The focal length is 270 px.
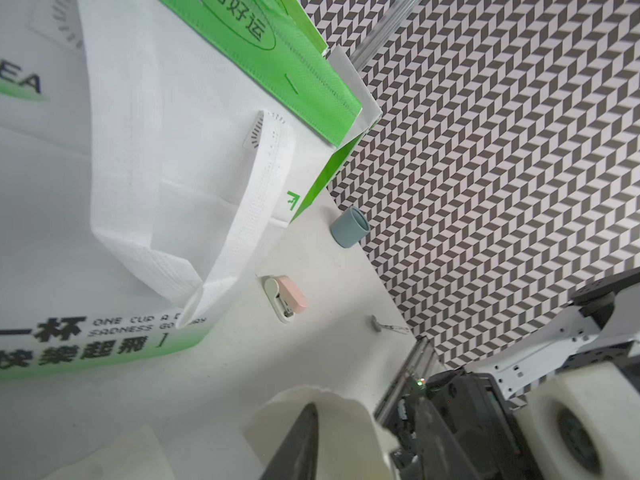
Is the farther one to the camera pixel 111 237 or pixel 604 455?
pixel 111 237

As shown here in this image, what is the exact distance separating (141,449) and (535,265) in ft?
2.462

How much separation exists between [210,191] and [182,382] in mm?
189

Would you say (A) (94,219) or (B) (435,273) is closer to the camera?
(A) (94,219)

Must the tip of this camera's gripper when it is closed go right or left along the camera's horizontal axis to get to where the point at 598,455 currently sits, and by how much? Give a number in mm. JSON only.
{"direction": "right", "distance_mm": 76}

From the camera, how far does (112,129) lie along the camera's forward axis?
0.406 feet

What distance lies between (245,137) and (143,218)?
72mm

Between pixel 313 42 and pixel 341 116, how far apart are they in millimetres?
135

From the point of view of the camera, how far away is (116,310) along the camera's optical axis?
0.649 ft

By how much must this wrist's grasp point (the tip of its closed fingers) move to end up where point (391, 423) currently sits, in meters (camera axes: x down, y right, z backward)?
(0.228, 0.107, -0.327)

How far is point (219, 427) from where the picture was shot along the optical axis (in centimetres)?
26.4

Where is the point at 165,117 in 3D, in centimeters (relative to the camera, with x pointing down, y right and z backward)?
(-5.5, -7.3, -14.5)

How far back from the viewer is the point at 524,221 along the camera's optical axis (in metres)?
0.586

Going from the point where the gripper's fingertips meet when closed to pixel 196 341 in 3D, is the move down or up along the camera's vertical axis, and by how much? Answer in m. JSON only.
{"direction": "down", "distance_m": 0.041}

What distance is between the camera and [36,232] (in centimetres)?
14.6

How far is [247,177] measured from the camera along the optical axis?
0.191m

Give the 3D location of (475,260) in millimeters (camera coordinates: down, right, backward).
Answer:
(50, 404, -647)

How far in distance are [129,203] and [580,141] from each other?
0.781 metres

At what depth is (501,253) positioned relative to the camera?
24.22 inches

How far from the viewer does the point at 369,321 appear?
56.6 cm

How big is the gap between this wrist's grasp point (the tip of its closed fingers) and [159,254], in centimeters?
12.5

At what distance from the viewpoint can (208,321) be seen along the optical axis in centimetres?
26.7

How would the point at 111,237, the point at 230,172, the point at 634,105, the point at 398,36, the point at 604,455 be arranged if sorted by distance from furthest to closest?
the point at 398,36 → the point at 634,105 → the point at 230,172 → the point at 111,237 → the point at 604,455

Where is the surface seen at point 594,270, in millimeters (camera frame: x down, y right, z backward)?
(59, 607, -517)

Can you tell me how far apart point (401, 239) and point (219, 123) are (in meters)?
0.660

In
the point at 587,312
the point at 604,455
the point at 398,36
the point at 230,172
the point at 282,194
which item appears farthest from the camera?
the point at 398,36

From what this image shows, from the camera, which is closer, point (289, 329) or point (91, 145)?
point (91, 145)
